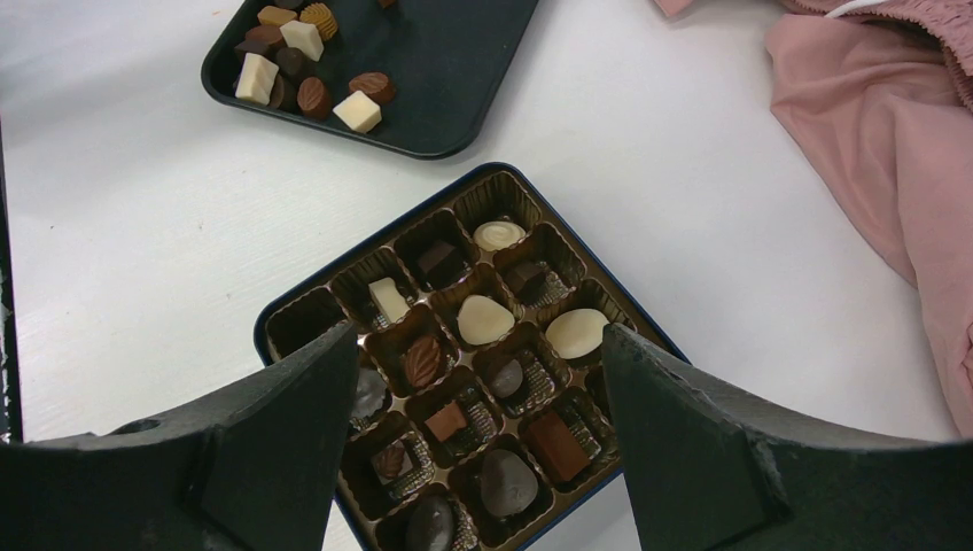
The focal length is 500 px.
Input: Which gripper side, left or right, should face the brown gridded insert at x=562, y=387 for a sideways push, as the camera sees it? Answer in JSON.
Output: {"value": "right"}
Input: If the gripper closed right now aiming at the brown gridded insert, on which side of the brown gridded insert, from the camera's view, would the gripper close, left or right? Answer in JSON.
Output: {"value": "left"}
